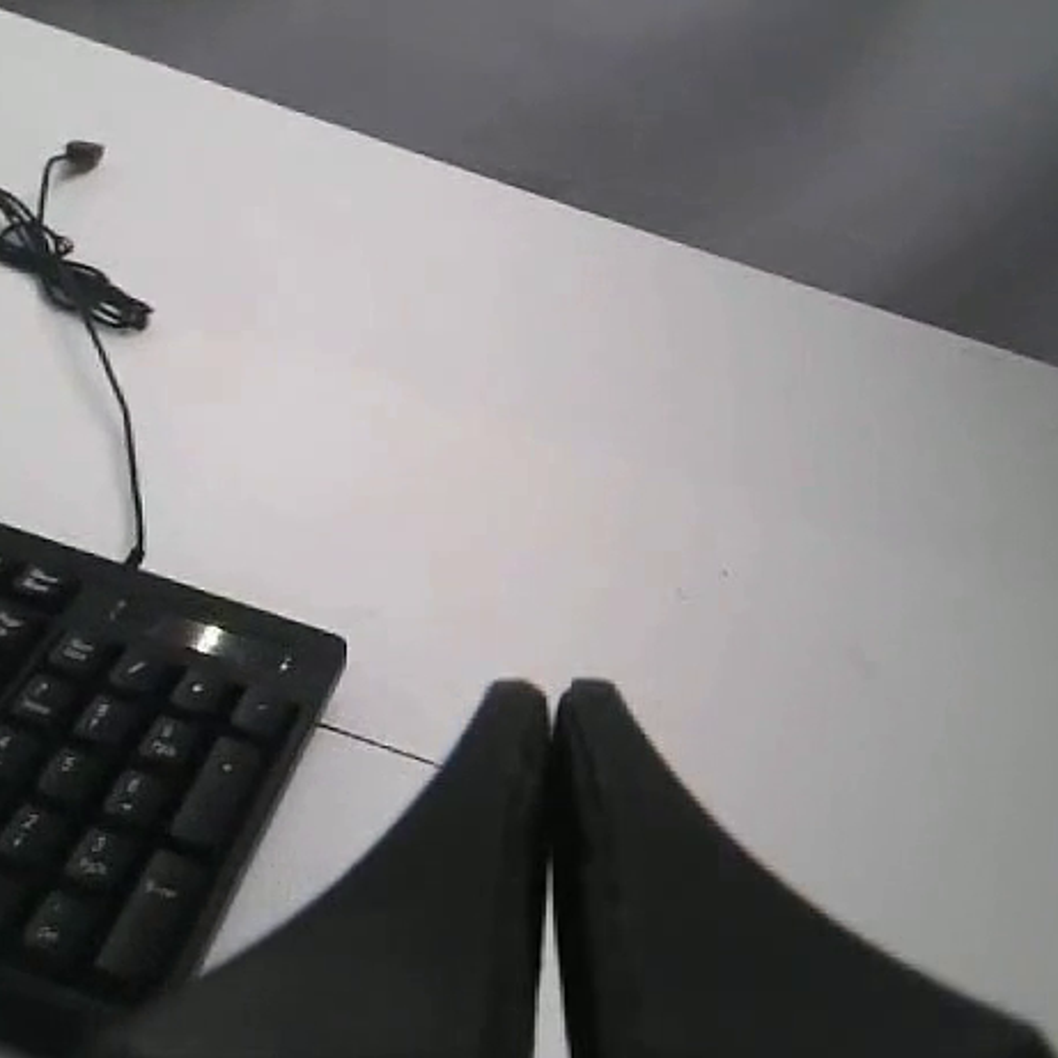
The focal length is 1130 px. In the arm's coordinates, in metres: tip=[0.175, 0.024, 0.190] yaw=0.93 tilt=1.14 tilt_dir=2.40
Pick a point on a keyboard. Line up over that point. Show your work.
Keyboard: at (19, 772)
Spot straight below the gripper: below the picture
Gap right in the picture ≈ -0.098 m
Gap up in the picture ≈ 0.106 m
Picture right, in the arm's axes = (cos(yaw), sin(yaw)) = (cos(0.93), sin(0.93)) = (0.598, 0.802)
Picture up, in the arm's axes = (-sin(yaw), cos(yaw)) = (-0.802, 0.598)
Move = gap right × picture right + gap up × picture up = -0.098 × (0.598, 0.802) + 0.106 × (-0.802, 0.598) = (-0.144, -0.015) m
New position = tip + move = (0.175, 0.024) + (-0.144, -0.015) = (0.031, 0.009) m
Length of the move = √((-0.144)² + (-0.015)²) = 0.145 m
Lined up to begin with (within 0.02 m)? 0.145 ≥ 0.02, so no
